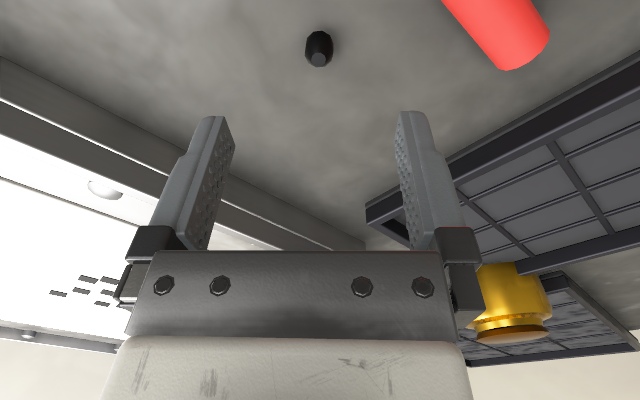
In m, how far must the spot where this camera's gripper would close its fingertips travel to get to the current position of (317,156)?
0.119

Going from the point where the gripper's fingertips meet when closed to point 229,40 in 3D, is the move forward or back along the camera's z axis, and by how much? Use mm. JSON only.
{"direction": "forward", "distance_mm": 46}

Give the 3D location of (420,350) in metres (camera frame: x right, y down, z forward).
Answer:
(0.019, 0.028, 0.058)

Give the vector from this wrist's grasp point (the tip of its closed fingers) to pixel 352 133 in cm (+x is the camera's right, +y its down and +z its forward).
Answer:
(2.7, -2.0, 9.8)

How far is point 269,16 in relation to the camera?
163 millimetres

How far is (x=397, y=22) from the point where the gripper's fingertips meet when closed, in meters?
0.087

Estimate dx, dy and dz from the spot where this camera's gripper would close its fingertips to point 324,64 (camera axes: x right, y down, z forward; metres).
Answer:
(0.006, -0.045, 0.041)

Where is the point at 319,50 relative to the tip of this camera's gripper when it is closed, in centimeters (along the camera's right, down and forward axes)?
(0.3, -5.0, 3.4)

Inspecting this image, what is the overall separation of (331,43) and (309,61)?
15mm

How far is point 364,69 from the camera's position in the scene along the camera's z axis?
0.185 meters

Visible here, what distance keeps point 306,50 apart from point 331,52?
0.045 feet

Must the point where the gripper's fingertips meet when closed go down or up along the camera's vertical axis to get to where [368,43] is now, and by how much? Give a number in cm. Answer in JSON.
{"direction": "up", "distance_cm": 5.9}

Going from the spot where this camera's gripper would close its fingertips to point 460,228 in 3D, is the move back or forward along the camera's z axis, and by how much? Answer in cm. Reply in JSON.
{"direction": "back", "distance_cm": 4.4}

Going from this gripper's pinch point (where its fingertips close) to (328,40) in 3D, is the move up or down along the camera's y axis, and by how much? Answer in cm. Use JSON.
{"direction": "up", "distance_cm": 5.7}

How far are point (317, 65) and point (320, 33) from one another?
1.7 cm

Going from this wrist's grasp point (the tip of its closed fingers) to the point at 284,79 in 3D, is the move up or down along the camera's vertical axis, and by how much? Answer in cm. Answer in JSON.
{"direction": "up", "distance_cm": 4.6}

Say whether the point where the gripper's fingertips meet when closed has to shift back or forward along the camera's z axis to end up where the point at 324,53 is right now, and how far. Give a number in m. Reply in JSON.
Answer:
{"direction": "forward", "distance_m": 0.035}

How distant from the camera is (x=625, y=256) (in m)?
0.365

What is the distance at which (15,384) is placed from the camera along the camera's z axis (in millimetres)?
1378

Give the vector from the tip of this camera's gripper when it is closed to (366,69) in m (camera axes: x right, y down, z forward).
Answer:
(0.031, -0.050, 0.058)
